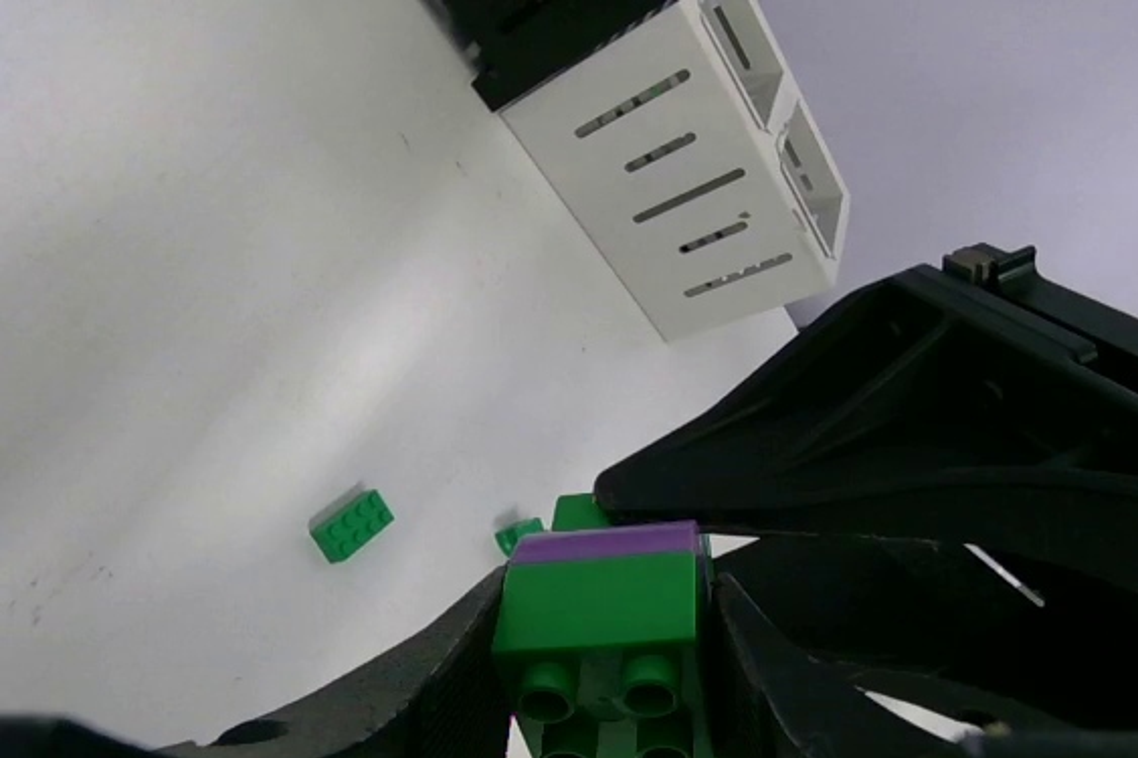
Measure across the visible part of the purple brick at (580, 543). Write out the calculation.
Actual size: about 3.1 cm
Edges: (517, 547), (699, 537)
Size in pixels = sqrt((699 - 517)^2 + (547 - 537)^2) = 182 px
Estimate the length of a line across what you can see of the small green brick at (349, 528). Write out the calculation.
Actual size: about 3.2 cm
Edges: (322, 548), (385, 504)
Size in pixels = sqrt((385 - 322)^2 + (548 - 504)^2) = 77 px
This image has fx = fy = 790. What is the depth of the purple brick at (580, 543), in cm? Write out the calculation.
Distance = focal length * actual size / size in pixels = 790 * 3.1 / 182 = 13.5 cm
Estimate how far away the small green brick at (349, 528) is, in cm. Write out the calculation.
Distance = focal length * actual size / size in pixels = 790 * 3.2 / 77 = 32.8 cm
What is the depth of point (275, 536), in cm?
30.2
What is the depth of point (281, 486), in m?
0.307
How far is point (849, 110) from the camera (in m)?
0.649
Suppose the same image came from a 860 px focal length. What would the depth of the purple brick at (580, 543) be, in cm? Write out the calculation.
Distance = focal length * actual size / size in pixels = 860 * 3.1 / 182 = 14.6 cm
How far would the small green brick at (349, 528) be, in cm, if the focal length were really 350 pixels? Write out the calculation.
Distance = focal length * actual size / size in pixels = 350 * 3.2 / 77 = 14.5 cm
